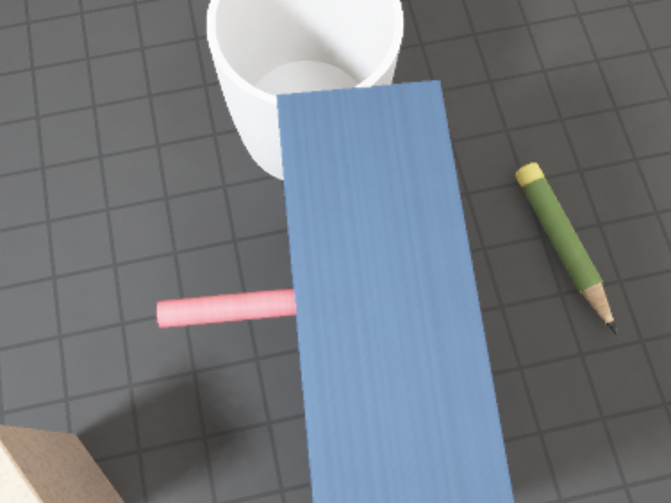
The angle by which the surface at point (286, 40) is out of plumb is 5°.
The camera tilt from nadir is 17°.
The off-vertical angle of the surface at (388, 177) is 90°.
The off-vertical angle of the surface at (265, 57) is 6°.
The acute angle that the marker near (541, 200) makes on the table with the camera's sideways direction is 67°.
